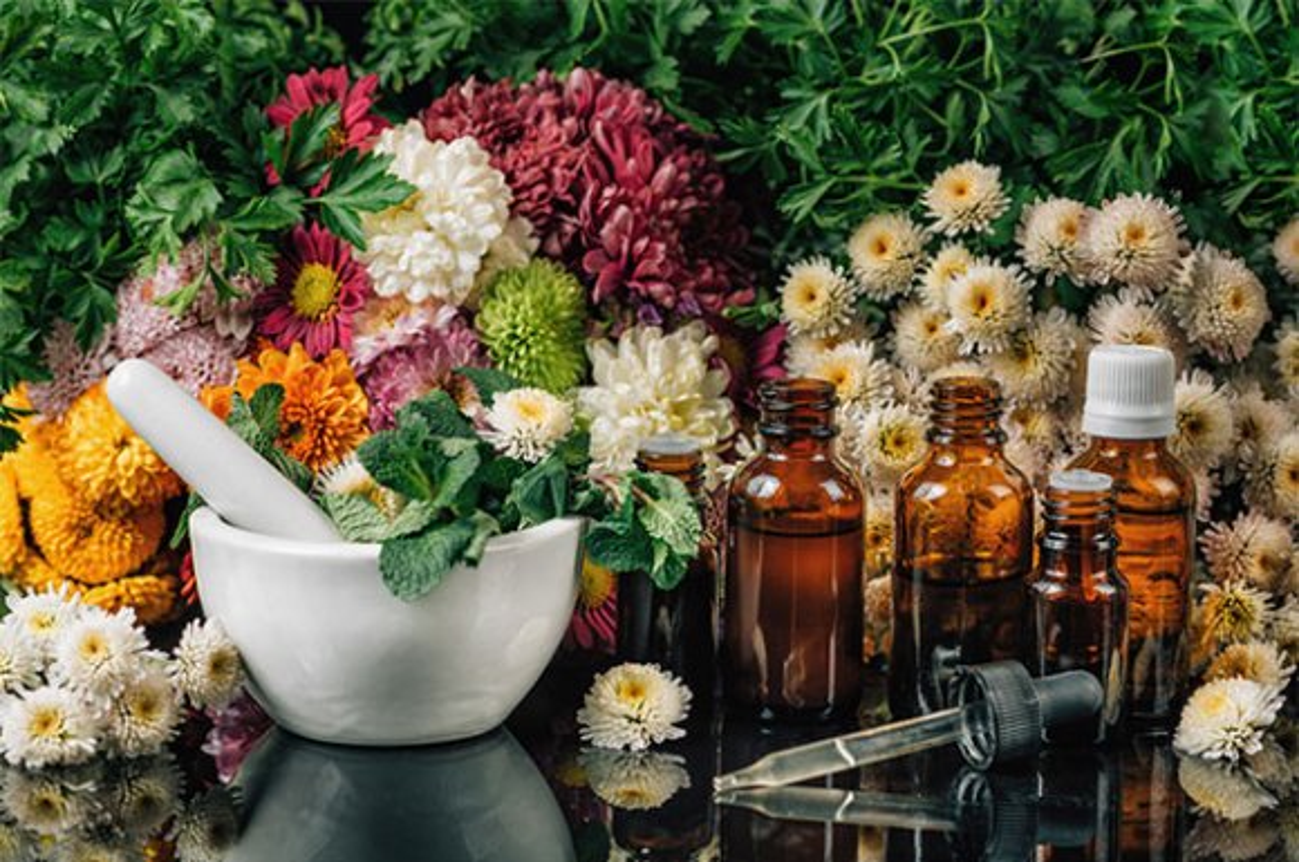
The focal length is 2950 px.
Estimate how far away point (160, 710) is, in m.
0.695
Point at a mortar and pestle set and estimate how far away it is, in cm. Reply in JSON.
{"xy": [346, 598], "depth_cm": 66.7}
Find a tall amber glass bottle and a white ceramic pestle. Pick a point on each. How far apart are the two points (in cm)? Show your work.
Tall amber glass bottle: pixel (1147, 516), depth ≈ 71.8 cm
White ceramic pestle: pixel (213, 457), depth ≈ 68.5 cm
Difference in the image plane ≈ 22.3 cm
Depth difference = 71.8 - 68.5 = 3.3 cm
Total distance = sqrt(difference in the image plane^2 + depth difference^2) = sqrt(22.3^2 + 3.3^2) = 22.5 cm
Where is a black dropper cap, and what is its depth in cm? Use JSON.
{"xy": [1017, 708], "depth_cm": 68.0}
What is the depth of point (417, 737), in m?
0.692
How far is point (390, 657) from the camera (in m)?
0.672
